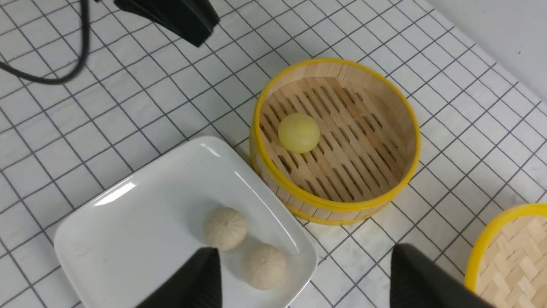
camera-to-surface at 24,9 distance: 26.0 inches
closest between the surface at 242,155 and the surface at 166,264: the surface at 166,264
the surface at 512,199 distance from viewpoint: 23.8 inches
the surface at 12,143 z-depth: 21.9 inches
the surface at 242,155 to the surface at 12,143 dist: 11.5 inches
distance camera to the surface at 251,41: 27.0 inches
lens-to-surface at 466,93 distance: 27.1 inches
